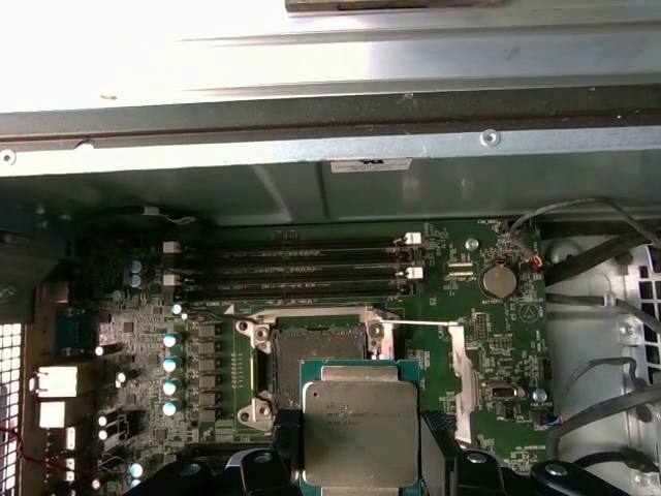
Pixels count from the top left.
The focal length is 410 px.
The camera sees the spot at pixel (485, 321) at a depth of 25.4 centimeters.
Between the spot at pixel (623, 429) and the spot at pixel (630, 87), the one that comes first in depth is the spot at pixel (630, 87).
The camera's distance to the spot at pixel (607, 252) comes out to 26.0 centimeters.
The estimated depth of the spot at pixel (130, 291) from the camera is 26.3 centimeters.
Compared with the spot at pixel (292, 109), the spot at pixel (376, 451) is farther from the lens by 2.8 centimeters.
